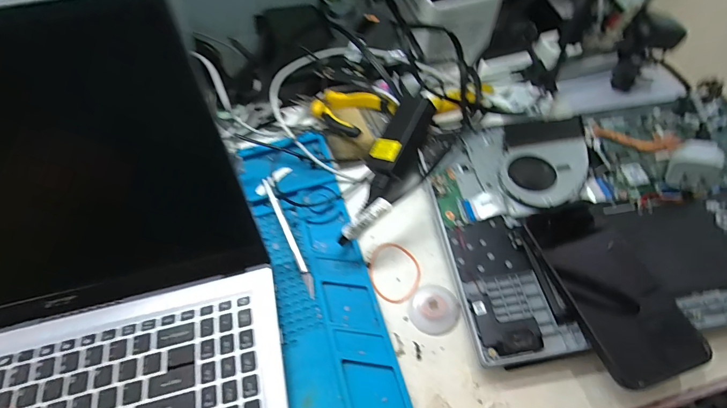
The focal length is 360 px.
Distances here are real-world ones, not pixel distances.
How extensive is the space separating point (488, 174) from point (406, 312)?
0.166 m

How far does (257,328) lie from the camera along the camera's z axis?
0.302 m

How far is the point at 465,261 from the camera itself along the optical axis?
32.5 cm

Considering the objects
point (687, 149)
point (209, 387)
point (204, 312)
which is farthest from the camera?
point (687, 149)

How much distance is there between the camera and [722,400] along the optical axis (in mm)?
324

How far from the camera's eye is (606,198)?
13.94 inches

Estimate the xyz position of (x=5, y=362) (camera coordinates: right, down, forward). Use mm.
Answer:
(-293, 130, 294)

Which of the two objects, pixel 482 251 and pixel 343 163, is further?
pixel 343 163

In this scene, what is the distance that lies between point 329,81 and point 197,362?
322mm

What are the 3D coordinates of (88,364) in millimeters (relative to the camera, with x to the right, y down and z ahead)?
(-223, 130, 291)

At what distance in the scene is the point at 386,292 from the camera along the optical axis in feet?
1.101

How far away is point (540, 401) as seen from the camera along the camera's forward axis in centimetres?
28.3

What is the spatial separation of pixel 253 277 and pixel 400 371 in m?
0.150

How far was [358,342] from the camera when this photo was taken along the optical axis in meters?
0.307

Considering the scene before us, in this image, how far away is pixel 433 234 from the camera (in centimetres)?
36.3

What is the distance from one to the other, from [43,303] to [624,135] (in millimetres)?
600

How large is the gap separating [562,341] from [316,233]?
0.773ft

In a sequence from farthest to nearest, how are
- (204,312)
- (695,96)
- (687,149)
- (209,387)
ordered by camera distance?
1. (695,96)
2. (687,149)
3. (204,312)
4. (209,387)

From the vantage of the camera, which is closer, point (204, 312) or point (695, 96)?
point (204, 312)

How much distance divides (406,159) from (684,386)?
29.7 cm

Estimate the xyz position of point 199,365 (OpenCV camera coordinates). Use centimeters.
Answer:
(-13.1, 12.9, 28.8)

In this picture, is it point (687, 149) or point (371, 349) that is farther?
point (687, 149)

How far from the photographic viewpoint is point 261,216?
38.1cm
